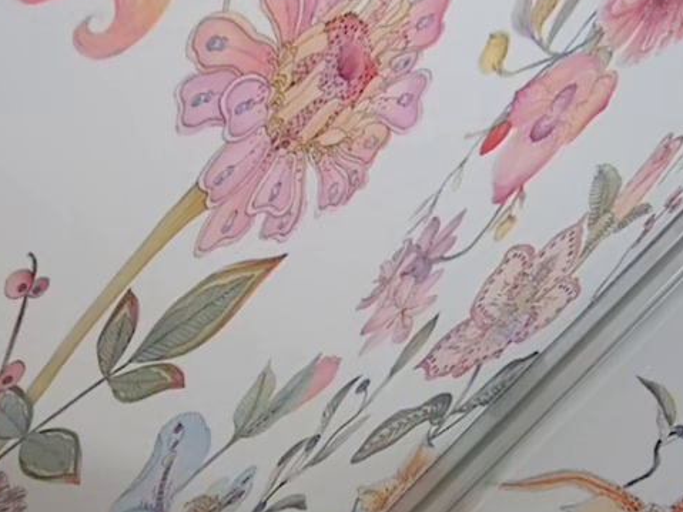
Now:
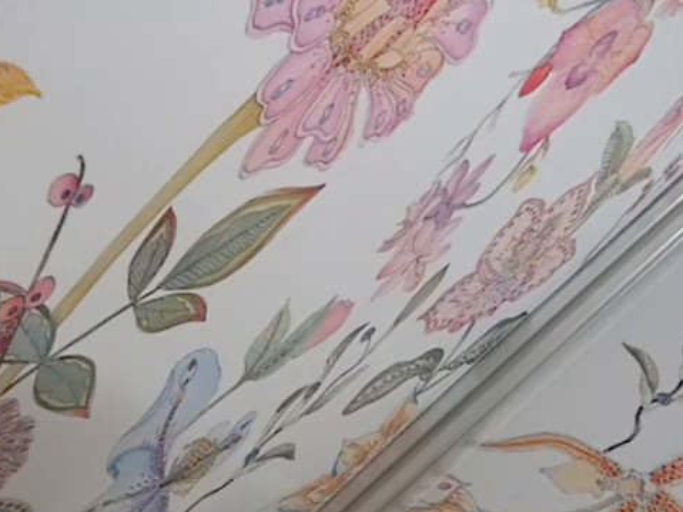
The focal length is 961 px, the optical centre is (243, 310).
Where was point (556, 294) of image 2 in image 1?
[569, 331]
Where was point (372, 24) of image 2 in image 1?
[307, 109]
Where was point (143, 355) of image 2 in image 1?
[126, 423]
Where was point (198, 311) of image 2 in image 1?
[176, 379]
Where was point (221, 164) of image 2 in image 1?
[174, 246]
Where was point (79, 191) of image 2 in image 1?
[34, 284]
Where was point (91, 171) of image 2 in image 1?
[44, 265]
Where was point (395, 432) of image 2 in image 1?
[414, 476]
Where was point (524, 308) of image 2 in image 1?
[535, 347]
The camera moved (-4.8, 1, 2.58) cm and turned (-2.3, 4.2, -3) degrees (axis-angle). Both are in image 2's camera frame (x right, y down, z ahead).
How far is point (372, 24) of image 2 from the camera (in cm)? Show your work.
In image 1: (307, 109)
Lens distortion: small, but non-square pixels can throw off triangulation
Depth ≈ 36.6 cm
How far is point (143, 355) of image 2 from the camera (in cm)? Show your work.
In image 1: (126, 423)
Lens distortion: small, but non-square pixels can throw off triangulation
Depth ≈ 43.5 cm
